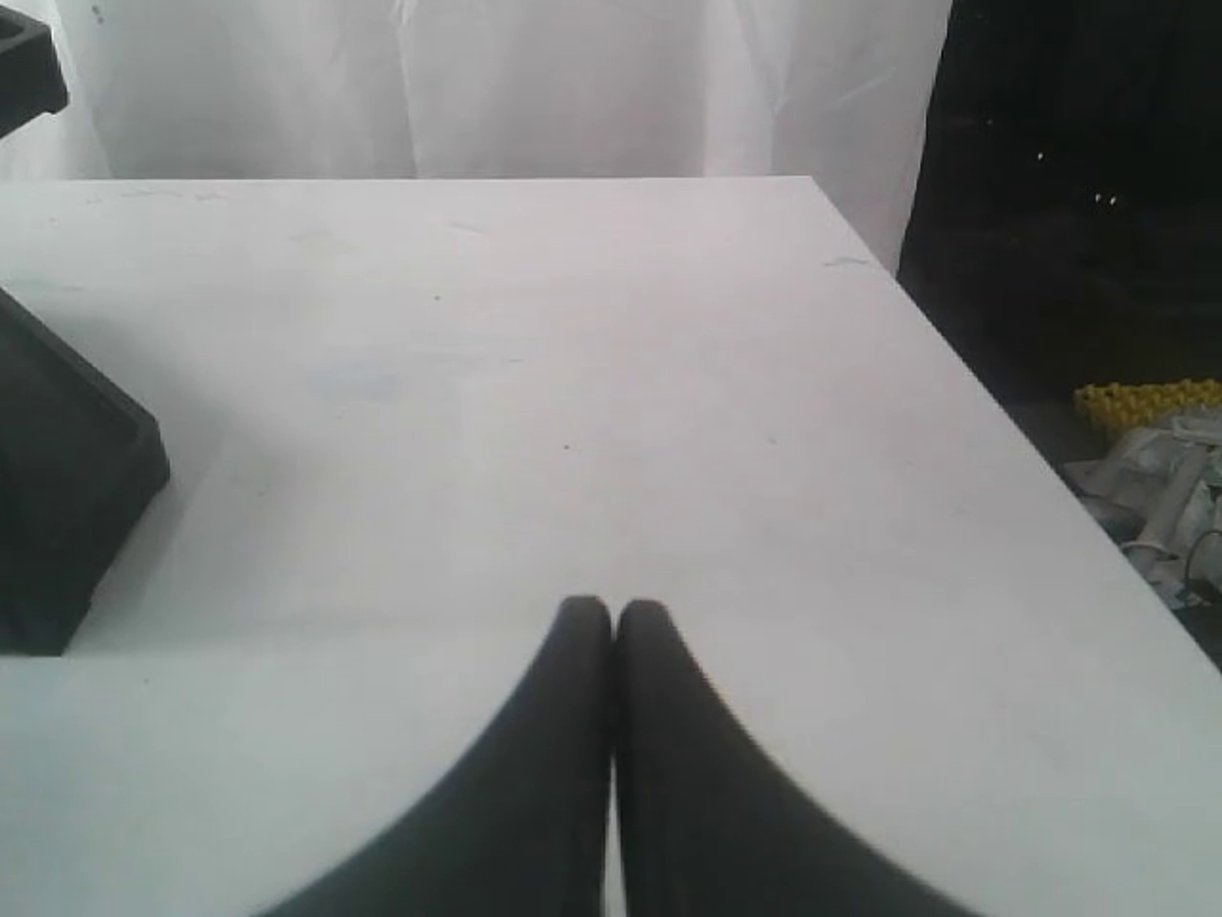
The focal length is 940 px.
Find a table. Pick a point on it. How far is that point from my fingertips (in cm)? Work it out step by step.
Where the fingertips would meet: pixel (620, 684), depth: about 12.0 cm
Table: pixel (571, 381), depth: about 47.8 cm
Forward = object depth - fingertip depth = 47.8 - 12.0 = 35.8 cm
Right of the fingertips: about -2.0 cm
Down from the fingertips: about -5.3 cm
Total distance = sqrt(forward^2 + right^2 + down^2) = sqrt(35.8^2 + (-2.0)^2 + (-5.3)^2) = 36.2 cm
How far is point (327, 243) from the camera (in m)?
0.622
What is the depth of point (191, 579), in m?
0.355
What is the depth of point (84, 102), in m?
0.700
